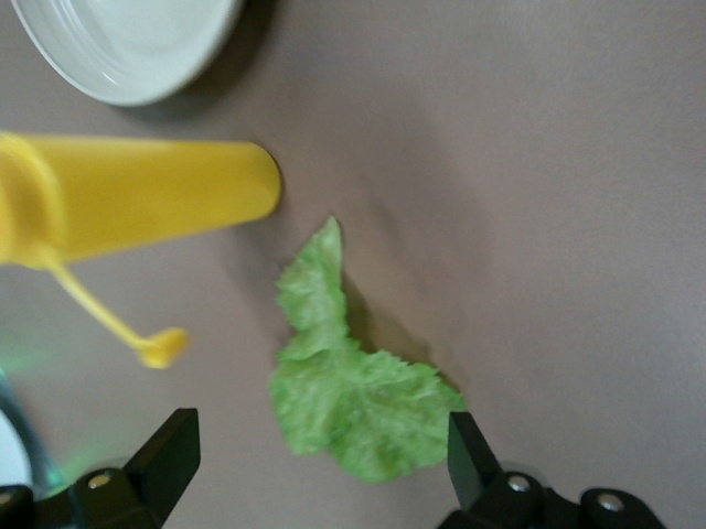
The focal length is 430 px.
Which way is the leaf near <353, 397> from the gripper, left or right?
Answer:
right
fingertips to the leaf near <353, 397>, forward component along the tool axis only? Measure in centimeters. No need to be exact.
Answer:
9
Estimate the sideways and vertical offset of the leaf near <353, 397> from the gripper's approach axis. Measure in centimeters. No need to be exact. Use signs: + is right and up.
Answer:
1, -3
